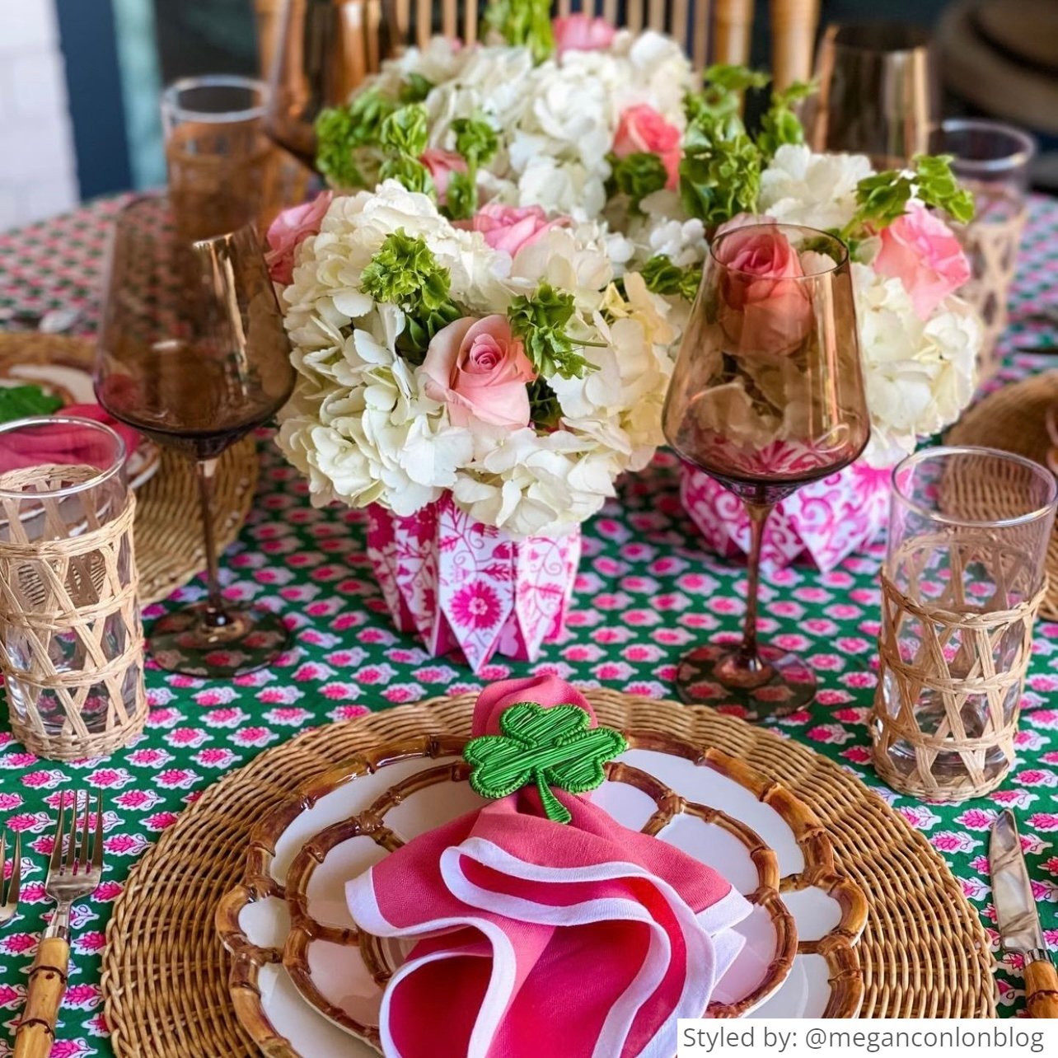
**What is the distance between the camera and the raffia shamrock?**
82.8 cm, roughly.

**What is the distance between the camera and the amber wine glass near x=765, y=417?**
90.0 cm, roughly.

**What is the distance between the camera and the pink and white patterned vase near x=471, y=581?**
96.7 cm, roughly.

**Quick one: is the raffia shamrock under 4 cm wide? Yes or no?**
no

